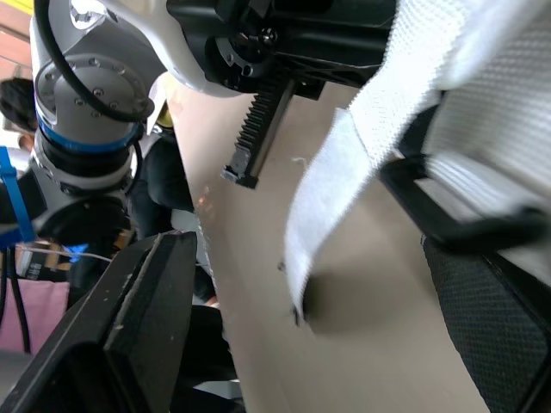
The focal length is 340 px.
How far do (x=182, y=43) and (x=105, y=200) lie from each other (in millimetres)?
179

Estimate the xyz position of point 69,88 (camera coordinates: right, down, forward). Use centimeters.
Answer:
(-10.7, -6.2, 17.3)

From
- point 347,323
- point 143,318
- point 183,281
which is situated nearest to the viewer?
point 143,318

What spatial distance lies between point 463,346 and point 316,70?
0.09 metres

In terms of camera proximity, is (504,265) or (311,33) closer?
(504,265)

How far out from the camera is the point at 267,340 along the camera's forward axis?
18.2cm

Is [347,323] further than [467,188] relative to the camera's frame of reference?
Yes

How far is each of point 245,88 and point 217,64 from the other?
0.01 m

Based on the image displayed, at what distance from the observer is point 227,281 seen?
0.23 m

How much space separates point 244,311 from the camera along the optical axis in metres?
0.20

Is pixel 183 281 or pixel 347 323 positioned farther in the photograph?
pixel 347 323

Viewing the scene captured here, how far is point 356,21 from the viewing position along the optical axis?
8.4 centimetres

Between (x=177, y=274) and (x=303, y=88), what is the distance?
92 millimetres

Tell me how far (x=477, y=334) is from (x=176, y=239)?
0.232ft

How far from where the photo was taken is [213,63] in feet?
0.40

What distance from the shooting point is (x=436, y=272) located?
8.6cm

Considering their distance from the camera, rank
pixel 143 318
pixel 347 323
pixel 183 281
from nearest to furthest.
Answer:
pixel 143 318, pixel 183 281, pixel 347 323

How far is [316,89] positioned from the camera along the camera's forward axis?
0.449 feet

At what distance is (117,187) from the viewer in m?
0.26

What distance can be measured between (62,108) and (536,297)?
8.32 inches

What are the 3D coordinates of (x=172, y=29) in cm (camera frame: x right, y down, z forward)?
(-3.5, -5.9, 11.1)

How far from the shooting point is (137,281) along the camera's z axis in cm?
6.8

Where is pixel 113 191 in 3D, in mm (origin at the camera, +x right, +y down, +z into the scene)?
(-125, -13, 257)
